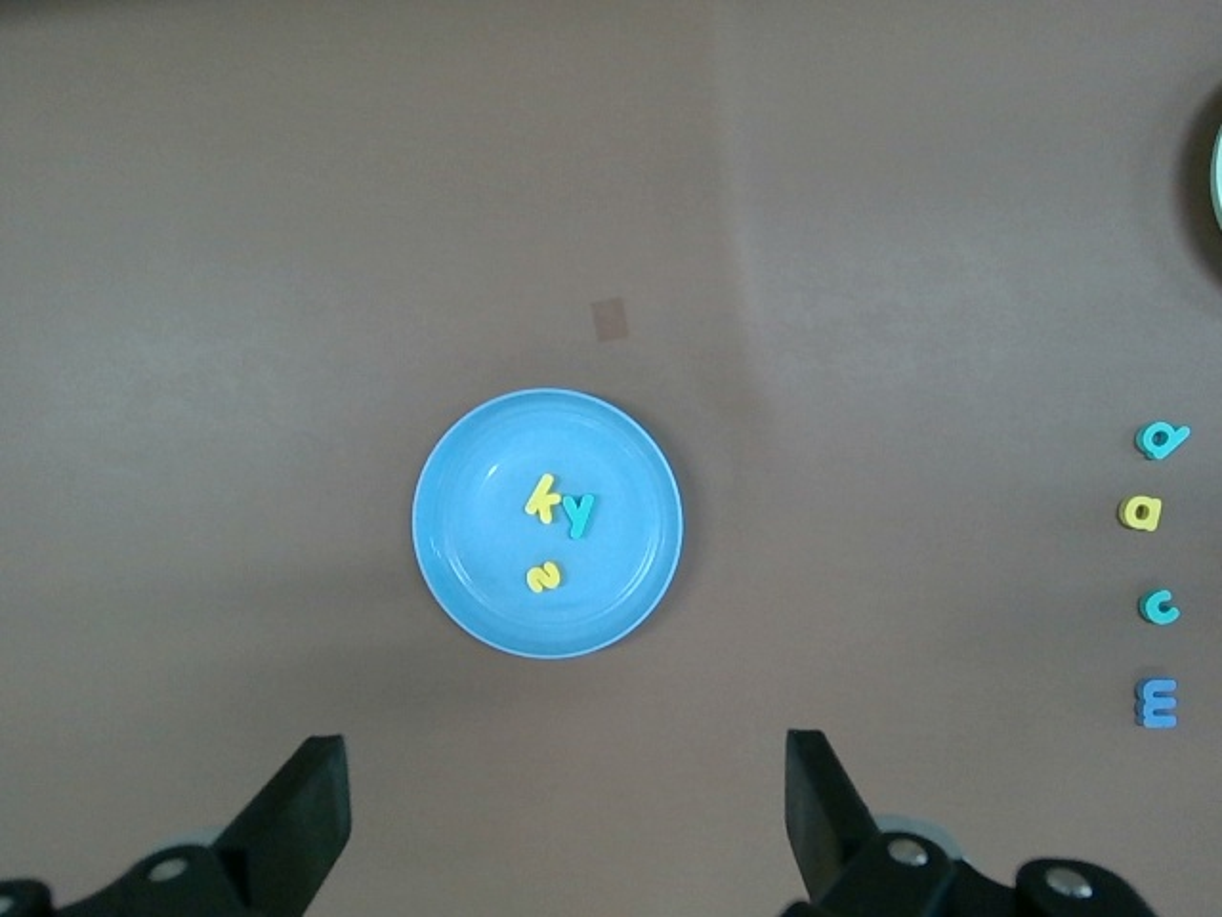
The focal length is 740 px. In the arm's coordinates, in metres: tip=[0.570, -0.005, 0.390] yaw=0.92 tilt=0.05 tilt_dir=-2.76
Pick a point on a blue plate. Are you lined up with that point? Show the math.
Blue plate: pixel (623, 575)
Where the gripper would land: (628, 518)
Offset right in the image ~ -0.006 m
Offset up in the image ~ -0.043 m
Image right, in the arm's axes = (cos(yaw), sin(yaw)) = (cos(0.92), sin(0.92)) = (0.606, 0.796)
Image up, in the arm's axes = (-sin(yaw), cos(yaw)) = (-0.796, 0.606)
Move = offset right * image right + offset up * image up = -0.006 * (0.606, 0.796) + (-0.043) * (-0.796, 0.606) = (0.031, -0.031) m
New position = tip + move = (0.570, -0.005) + (0.031, -0.031) = (0.601, -0.036) m
Length of the move = sqrt(0.031**2 + (-0.031)**2) = 0.044 m
Lined up (within 0.02 m)? 0.044 >= 0.02, so no
